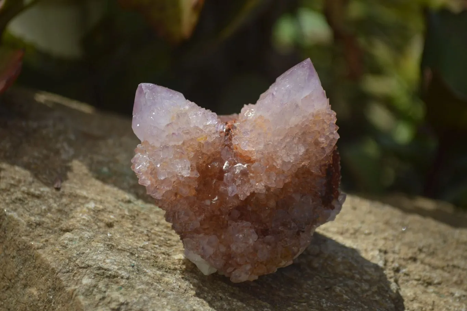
For the spirit quartz specimen @ <242, 173>, is its width over 93 mm? No
For the white crystal point @ <285, 128>, is its width over 41 mm? No
